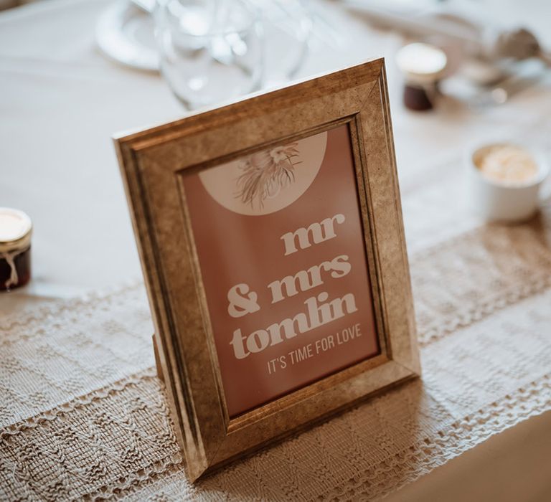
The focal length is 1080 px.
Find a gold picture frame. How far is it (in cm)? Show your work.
Pixel: (186, 275)
Opposite edges: (224, 464), (293, 85)
Apparent span = sqrt((293 - 224)**2 + (464 - 85)**2) = 385 px
Actual span ~ 24.3 cm
Distance = focal length * actual span / apparent span = 1080 * 24.3 / 385 = 68.2 cm
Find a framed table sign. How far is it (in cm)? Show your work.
Pixel: (273, 260)
Opposite edges: (250, 450), (293, 85)
Apparent span = sqrt((293 - 250)**2 + (450 - 85)**2) = 368 px
Actual span ~ 23.7 cm
Distance = focal length * actual span / apparent span = 1080 * 23.7 / 368 = 69.6 cm
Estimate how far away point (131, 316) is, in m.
0.852
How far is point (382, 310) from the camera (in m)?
0.744
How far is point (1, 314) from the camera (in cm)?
84.7
